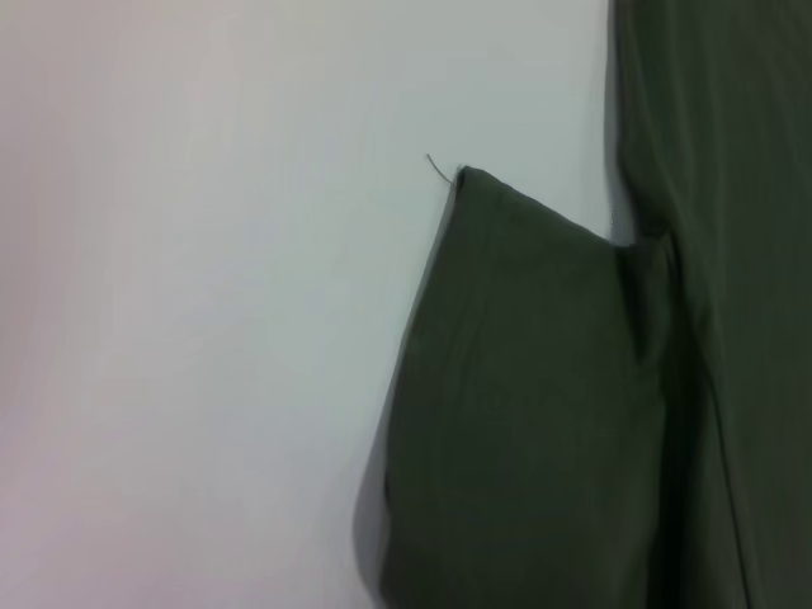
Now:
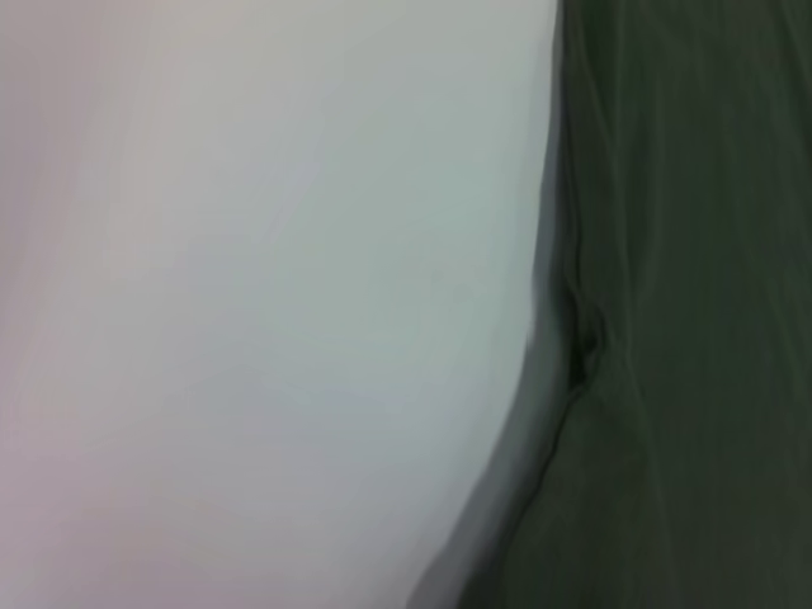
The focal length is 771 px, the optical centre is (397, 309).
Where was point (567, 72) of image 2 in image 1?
[627, 30]
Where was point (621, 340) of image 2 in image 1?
[699, 259]
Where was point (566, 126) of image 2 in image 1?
[631, 77]
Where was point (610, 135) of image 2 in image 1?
[671, 80]
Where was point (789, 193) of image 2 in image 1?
out of view
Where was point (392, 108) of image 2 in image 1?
[489, 80]
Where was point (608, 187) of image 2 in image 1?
[674, 127]
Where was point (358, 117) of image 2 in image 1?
[464, 91]
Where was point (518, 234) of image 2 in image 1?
[601, 175]
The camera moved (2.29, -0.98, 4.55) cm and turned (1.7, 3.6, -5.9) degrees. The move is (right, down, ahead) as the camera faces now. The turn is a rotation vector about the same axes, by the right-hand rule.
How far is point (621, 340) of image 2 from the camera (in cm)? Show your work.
Match in image 1: (699, 259)
Lens distortion: small
Without the rotation = (699, 259) rotated by (-1.7, -3.6, 5.9) degrees = (646, 311)
Parallax in y = 311 - 340 = -29 px
Pixels from centre = 311 - 309 = 2 px
Depth = (focal length * move down - pixels from centre * move ahead) / parallax = (771 * (-0.98) - 2 * 4.55) / (-29) = (-755.58 - 9.1) / (-29) = -764.68 / (-29) = 26.4 cm
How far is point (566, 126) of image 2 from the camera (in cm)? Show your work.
Match in image 1: (631, 77)
Lens distortion: small
Without the rotation = (631, 77) rotated by (-1.7, -3.6, 5.9) degrees = (598, 128)
Parallax in x = 598 - 566 = 32 px
Pixels from centre = 598 - 397 = 201 px
Depth = (focal length * move right - pixels from centre * move ahead) / parallax = (771 * 2.29 - 201 * 4.55) / 32 = (1765.59 - 914.55) / 32 = 851.04 / 32 = 26.6 cm
